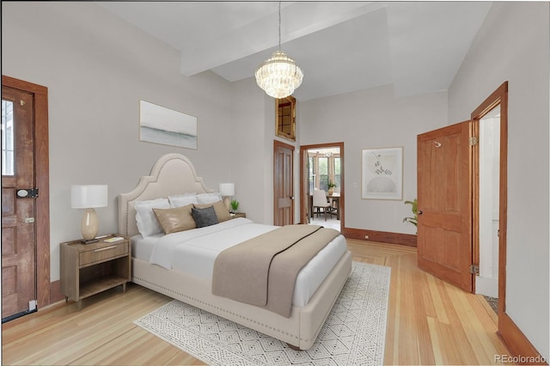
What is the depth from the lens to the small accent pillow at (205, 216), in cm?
341.4
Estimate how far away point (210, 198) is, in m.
4.05
